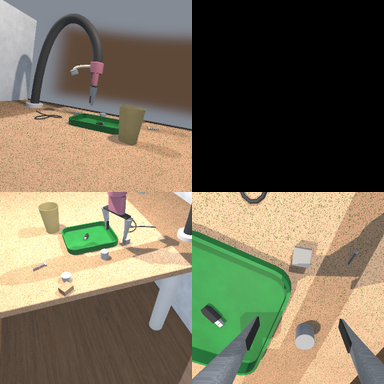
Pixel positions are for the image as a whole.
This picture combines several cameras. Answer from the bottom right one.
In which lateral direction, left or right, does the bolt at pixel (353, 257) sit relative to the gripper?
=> right
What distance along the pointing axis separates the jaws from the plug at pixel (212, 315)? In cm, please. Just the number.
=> 5.3
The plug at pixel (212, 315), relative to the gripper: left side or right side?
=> left
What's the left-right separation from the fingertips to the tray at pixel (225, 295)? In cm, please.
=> left by 11.6
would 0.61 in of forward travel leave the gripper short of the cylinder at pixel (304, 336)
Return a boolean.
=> True
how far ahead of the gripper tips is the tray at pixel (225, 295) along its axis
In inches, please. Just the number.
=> 2.6
